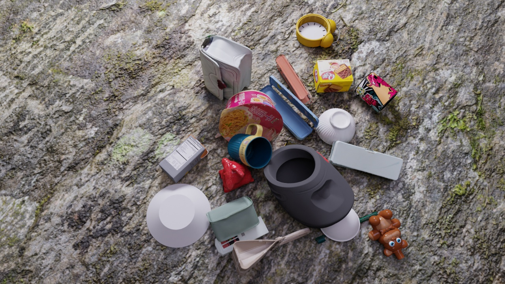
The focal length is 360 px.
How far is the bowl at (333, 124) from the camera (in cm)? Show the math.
Opposite edges: (315, 128), (355, 127)
Actual span ~ 11.8 cm
Span in the image = sqrt((355 - 315)**2 + (128 - 127)**2) = 40 px
Depth = focal length * actual span / span in the image = 360 * 11.8 / 40 = 106.2 cm
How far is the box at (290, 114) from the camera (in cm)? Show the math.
Opposite edges: (264, 86), (310, 133)
Actual span ~ 19.7 cm
Span in the image = sqrt((310 - 264)**2 + (133 - 86)**2) = 66 px
Depth = focal length * actual span / span in the image = 360 * 19.7 / 66 = 107.5 cm
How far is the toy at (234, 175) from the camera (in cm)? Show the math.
Opposite edges: (223, 157), (236, 188)
Actual span ~ 9.0 cm
Span in the image = sqrt((236 - 223)**2 + (188 - 157)**2) = 34 px
Depth = focal length * actual span / span in the image = 360 * 9.0 / 34 = 95.3 cm
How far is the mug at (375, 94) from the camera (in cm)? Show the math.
Opposite edges: (361, 80), (388, 103)
Actual span ~ 10.8 cm
Span in the image = sqrt((388 - 361)**2 + (103 - 80)**2) = 35 px
Depth = focal length * actual span / span in the image = 360 * 10.8 / 35 = 111.1 cm
